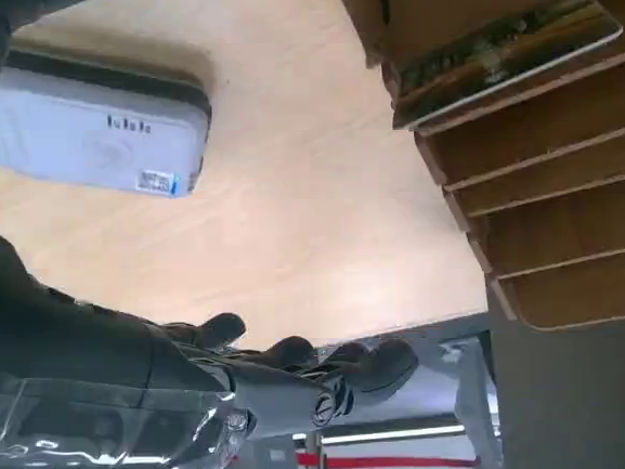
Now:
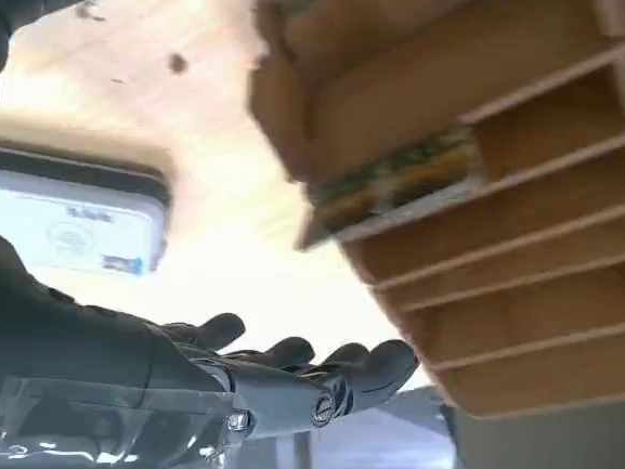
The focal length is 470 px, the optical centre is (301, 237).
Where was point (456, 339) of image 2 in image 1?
[526, 247]
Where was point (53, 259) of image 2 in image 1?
[87, 176]
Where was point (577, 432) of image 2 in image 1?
[624, 351]
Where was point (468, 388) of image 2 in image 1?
[532, 298]
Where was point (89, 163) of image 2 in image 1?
[125, 68]
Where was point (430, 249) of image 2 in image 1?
[513, 145]
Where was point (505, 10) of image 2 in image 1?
out of view
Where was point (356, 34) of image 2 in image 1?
out of view
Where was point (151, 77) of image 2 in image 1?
out of view
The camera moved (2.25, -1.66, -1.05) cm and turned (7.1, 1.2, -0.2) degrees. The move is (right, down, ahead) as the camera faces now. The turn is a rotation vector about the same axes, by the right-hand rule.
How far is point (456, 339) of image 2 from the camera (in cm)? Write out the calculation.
In image 1: (526, 247)
Lens distortion: small
Without the rotation = (526, 247) rotated by (-7.1, -1.2, 0.2) degrees = (516, 306)
Disparity in x = 516 - 456 = 60 px
Pixels from centre = 516 - 301 = 215 px
Depth = (focal length * move right - pixels from centre * move ahead) / disparity = (470 * 2.25 - 215 * (-1.05)) / 60 = (1057.5 - (-225.75)) / 60 = 1283.25 / 60 = 21.4 cm
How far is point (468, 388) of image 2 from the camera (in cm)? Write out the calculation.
In image 1: (532, 298)
Lens distortion: small
Without the rotation = (532, 298) rotated by (-7.1, -1.2, 0.2) degrees = (525, 358)
Disparity in x = 525 - 468 = 57 px
Pixels from centre = 525 - 301 = 224 px
Depth = (focal length * move right - pixels from centre * move ahead) / disparity = (470 * 2.25 - 224 * (-1.05)) / 57 = (1057.5 - (-235.2)) / 57 = 1292.7 / 57 = 22.7 cm
